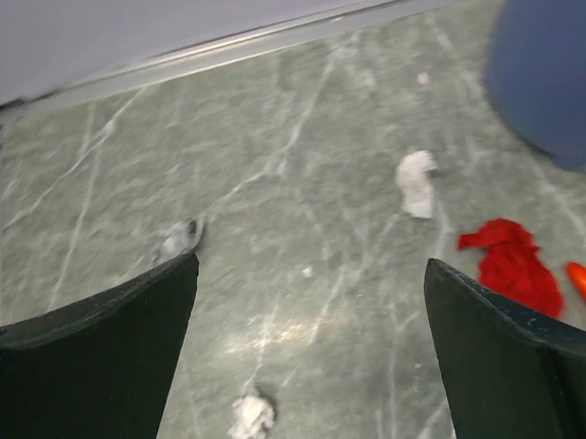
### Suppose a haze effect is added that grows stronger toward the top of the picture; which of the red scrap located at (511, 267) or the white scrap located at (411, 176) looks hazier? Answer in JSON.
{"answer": "the white scrap"}

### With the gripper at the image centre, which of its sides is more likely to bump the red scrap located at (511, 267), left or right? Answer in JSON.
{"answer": "right"}

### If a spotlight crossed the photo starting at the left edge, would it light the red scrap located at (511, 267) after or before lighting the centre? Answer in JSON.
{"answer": "after"}

